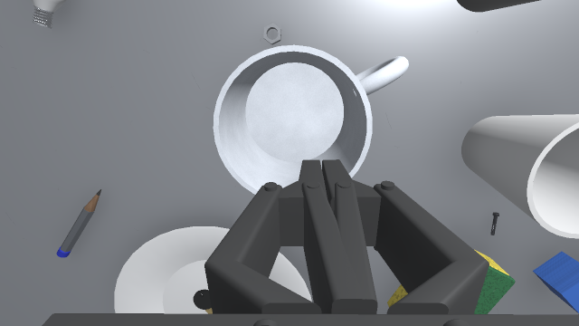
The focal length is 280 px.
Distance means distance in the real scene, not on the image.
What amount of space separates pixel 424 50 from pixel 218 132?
0.572 ft

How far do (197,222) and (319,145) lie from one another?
0.137 metres

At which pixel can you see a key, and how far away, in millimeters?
(203, 301), 284 millimeters

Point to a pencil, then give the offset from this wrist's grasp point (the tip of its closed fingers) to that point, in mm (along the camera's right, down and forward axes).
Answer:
(78, 226), offset (-211, 51, 130)

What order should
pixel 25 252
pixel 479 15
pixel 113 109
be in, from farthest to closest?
pixel 25 252, pixel 113 109, pixel 479 15

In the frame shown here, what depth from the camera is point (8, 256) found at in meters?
0.286

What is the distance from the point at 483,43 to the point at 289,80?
15.2cm

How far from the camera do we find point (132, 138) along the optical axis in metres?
0.249

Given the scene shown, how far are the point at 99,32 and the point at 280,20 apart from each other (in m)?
0.144

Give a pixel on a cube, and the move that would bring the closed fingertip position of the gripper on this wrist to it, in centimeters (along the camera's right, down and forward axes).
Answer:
[562, 278], offset (22.5, 9.3, 11.5)

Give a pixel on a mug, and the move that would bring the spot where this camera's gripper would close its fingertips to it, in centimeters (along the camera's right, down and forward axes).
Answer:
(296,113), offset (-0.9, -4.9, 10.0)

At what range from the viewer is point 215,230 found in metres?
0.253

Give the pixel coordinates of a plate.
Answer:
[181,273]

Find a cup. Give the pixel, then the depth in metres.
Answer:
(517, 161), 0.168 metres

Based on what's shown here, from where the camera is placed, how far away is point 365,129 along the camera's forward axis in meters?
0.158

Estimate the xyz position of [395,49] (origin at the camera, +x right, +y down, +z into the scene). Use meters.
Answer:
(0.083, -0.089, 0.222)

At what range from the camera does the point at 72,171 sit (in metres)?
0.259

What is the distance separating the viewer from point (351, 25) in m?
0.219

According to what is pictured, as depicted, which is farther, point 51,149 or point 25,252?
point 25,252

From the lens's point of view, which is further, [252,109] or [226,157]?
[252,109]

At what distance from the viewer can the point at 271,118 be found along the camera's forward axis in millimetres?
236

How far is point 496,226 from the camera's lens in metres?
0.260

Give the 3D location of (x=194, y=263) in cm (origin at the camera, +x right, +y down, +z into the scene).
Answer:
(-9.2, 9.8, 27.7)
